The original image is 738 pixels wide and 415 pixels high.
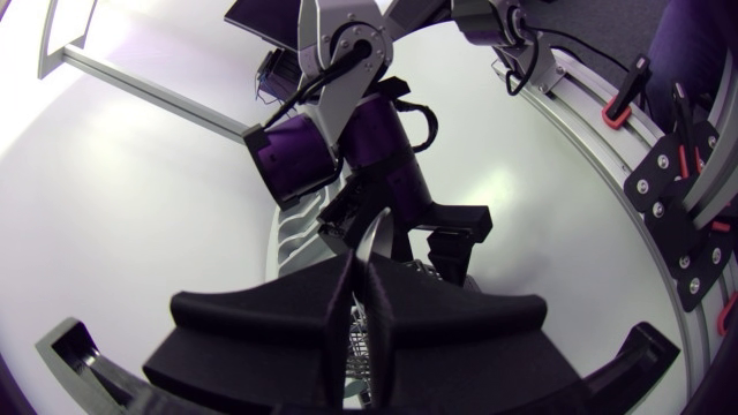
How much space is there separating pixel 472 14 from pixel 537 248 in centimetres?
27.9

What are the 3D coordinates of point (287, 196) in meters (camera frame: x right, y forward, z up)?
(-0.051, 0.186, -0.006)

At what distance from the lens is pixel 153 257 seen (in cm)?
60.5

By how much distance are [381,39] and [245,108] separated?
1475 millimetres

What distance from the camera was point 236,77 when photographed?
5.142 feet

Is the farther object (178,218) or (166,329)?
(178,218)

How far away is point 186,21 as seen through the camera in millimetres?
1390

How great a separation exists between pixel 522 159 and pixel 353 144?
0.251m

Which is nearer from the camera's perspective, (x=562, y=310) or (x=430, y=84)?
(x=562, y=310)

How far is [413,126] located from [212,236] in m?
0.750

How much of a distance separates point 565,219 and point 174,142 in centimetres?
125.1

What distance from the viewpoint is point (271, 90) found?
1319 millimetres

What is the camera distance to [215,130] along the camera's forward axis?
83.0 cm

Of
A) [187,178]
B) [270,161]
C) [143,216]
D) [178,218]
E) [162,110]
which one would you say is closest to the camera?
[270,161]

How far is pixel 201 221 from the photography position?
31.79 inches

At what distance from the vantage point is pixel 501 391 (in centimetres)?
2.6

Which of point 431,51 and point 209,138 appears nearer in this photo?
point 431,51

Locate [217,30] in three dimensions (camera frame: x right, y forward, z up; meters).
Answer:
(-1.090, 1.541, 1.220)

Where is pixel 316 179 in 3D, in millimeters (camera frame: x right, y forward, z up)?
(-31, 193, 6)

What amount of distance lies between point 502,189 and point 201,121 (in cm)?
92.5

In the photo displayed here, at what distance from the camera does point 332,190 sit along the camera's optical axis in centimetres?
59.7

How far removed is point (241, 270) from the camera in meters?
0.809

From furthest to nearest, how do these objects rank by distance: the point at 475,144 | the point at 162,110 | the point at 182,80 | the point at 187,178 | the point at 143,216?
the point at 182,80 > the point at 162,110 > the point at 187,178 > the point at 143,216 > the point at 475,144
